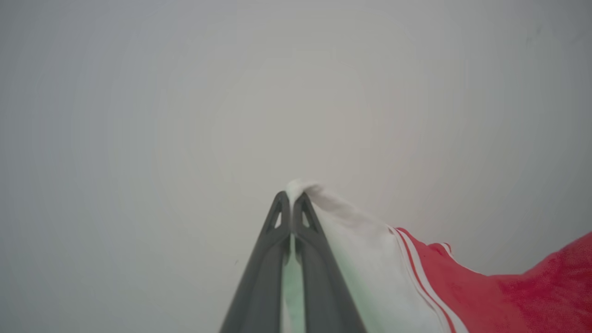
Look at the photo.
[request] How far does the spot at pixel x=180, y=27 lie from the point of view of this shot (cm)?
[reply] Estimated at 34.4 cm.
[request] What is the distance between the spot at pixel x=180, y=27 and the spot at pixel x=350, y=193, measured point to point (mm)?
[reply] Somewhere around 367 mm.
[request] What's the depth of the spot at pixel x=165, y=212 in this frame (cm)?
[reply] Somewhere near 34.9 cm.
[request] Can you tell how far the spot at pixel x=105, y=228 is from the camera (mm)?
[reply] Looks like 354 mm.
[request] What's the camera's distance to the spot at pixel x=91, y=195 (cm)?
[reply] The depth is 35.1 cm.
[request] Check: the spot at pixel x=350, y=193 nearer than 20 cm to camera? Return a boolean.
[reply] false
